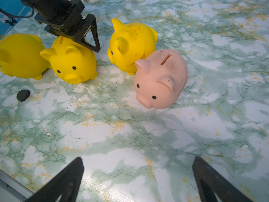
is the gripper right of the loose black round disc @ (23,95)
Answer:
yes
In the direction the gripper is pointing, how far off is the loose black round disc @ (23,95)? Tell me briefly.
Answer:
Something like 23.1 centimetres.
